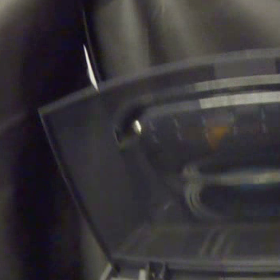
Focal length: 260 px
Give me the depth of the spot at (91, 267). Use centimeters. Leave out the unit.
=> 39.9
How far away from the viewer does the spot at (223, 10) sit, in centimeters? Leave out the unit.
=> 34.0
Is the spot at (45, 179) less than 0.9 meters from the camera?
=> Yes.
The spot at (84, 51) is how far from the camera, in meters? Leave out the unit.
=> 0.445
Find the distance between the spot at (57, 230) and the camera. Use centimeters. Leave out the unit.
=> 37.3
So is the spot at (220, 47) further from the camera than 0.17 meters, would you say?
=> Yes.
